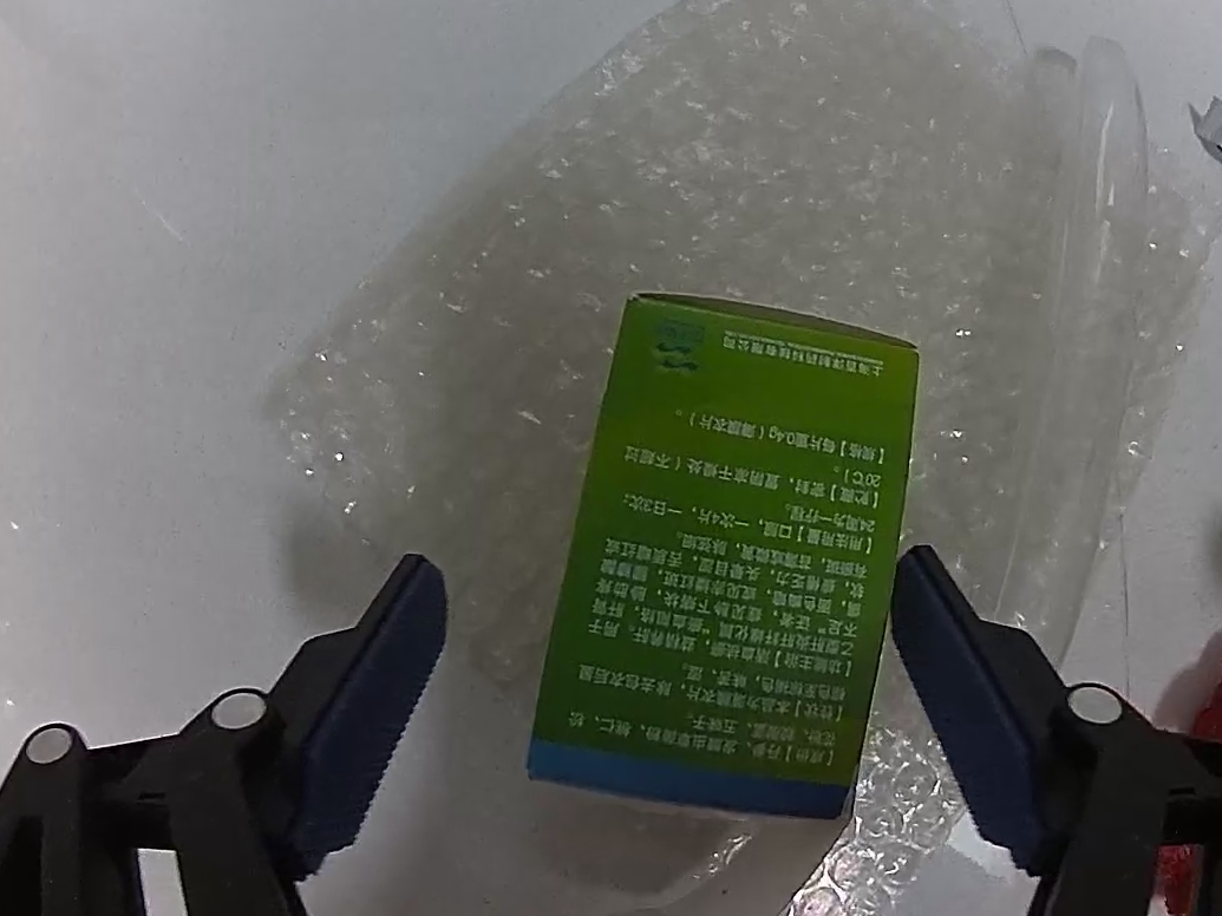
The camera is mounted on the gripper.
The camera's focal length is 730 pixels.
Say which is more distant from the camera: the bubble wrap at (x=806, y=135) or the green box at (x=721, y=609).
The bubble wrap
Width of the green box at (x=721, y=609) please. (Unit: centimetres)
4.6 centimetres
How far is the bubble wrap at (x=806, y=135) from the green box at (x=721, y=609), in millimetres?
133 millimetres
